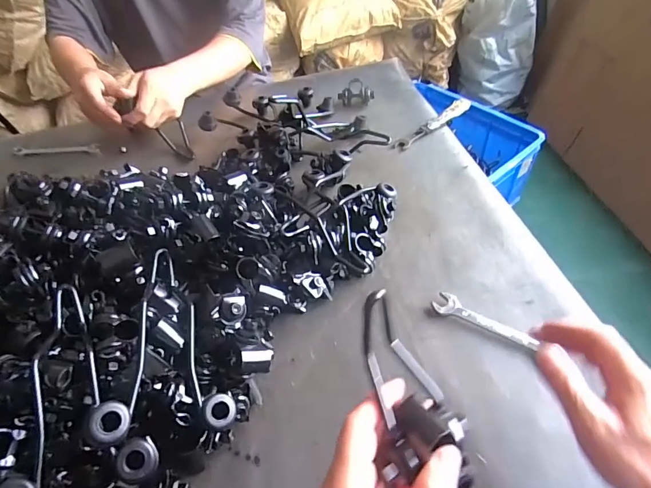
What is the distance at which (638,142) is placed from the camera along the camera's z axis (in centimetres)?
141.3

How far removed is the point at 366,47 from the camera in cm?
186.7

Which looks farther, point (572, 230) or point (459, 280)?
point (572, 230)

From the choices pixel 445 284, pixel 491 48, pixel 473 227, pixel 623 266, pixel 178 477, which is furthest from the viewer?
pixel 491 48

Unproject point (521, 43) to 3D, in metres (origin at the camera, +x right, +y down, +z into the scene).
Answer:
(0.833, -0.853, 1.757)

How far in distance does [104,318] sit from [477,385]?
383 millimetres

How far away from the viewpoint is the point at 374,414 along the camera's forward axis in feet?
0.879

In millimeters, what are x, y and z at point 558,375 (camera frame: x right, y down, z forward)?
(174, 98, 308)

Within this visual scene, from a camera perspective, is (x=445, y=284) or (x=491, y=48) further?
(x=491, y=48)

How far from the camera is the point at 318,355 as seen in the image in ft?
1.580

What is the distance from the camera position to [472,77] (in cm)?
197.2

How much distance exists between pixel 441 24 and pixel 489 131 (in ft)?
1.794

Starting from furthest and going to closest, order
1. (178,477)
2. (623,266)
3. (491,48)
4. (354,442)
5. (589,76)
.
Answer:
(491,48)
(589,76)
(623,266)
(178,477)
(354,442)

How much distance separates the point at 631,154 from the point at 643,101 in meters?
0.175

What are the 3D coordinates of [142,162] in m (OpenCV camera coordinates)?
(-0.333, -0.149, 0.753)

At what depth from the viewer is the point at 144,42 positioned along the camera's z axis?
0.986m

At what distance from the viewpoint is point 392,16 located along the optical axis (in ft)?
5.754

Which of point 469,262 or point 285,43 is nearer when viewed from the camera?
point 469,262

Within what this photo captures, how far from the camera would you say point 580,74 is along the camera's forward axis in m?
1.649

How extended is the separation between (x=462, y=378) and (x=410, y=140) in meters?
0.423

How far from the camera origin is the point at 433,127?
2.407 ft

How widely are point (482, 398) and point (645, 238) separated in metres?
1.409

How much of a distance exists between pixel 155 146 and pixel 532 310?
679 mm
